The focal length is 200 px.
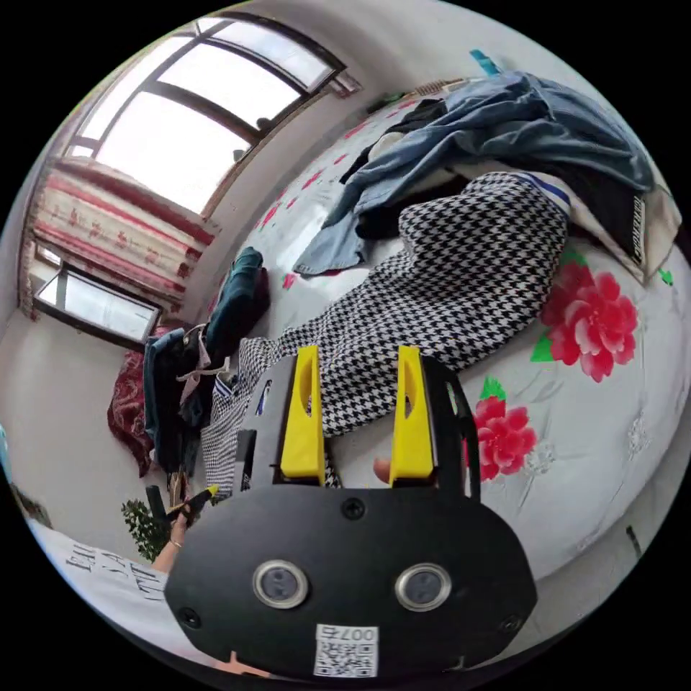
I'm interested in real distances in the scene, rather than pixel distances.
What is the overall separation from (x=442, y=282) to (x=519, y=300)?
0.09 m

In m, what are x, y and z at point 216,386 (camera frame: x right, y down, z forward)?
(-0.391, 0.096, 0.518)

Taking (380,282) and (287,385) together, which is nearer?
(287,385)

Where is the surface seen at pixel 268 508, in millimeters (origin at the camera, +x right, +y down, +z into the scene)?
(-22, 43, 44)

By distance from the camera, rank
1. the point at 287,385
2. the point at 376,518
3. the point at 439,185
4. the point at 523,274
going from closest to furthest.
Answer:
the point at 376,518 → the point at 287,385 → the point at 523,274 → the point at 439,185

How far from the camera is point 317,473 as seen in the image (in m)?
0.06

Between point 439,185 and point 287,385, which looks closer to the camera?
point 287,385

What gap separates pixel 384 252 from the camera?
0.32m

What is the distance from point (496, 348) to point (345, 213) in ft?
1.42

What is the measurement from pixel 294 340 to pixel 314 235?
341mm

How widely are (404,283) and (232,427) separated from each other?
50.2 centimetres

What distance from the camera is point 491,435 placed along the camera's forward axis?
0.16 meters

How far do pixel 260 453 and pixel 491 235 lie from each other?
24.7cm

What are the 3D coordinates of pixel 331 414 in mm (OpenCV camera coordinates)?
(-21, 75, 241)

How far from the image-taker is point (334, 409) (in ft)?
0.79

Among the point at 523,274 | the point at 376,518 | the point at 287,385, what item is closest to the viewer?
the point at 376,518

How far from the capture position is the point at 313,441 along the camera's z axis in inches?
2.73

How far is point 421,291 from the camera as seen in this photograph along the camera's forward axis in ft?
0.72

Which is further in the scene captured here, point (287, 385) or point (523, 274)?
point (523, 274)

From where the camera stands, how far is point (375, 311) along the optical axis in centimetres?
24.7

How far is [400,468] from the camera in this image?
0.198 ft

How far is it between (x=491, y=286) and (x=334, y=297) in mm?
263

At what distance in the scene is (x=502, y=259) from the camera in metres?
0.15
